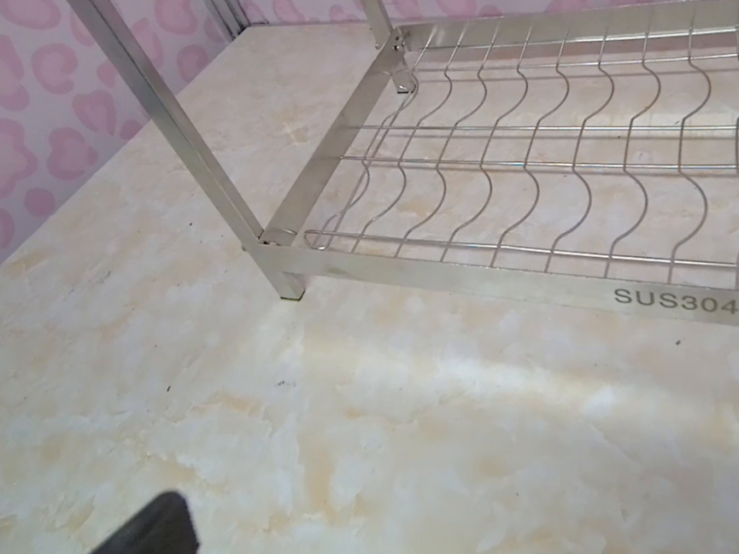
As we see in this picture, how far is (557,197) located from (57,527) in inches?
16.48

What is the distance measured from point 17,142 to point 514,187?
0.631m

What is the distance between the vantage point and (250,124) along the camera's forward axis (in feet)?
2.331

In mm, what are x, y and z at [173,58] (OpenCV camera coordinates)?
(-289, -315, 903)

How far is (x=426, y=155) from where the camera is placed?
544 mm

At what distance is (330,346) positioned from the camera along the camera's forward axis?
45.5 cm

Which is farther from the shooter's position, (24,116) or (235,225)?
(24,116)

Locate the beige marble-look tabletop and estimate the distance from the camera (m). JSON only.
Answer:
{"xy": [457, 391], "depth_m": 0.388}

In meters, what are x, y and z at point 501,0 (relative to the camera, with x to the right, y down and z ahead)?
(0.167, -0.326, 0.670)

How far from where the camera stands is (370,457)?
0.387 meters

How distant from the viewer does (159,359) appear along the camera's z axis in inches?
20.51

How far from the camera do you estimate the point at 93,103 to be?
0.832m

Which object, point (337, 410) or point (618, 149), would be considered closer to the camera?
point (337, 410)

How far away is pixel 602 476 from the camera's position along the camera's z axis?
31.9 cm

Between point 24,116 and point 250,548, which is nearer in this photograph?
point 250,548

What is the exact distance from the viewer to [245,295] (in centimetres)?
52.5

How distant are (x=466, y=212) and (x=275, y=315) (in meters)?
0.175

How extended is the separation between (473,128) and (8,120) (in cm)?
57.6
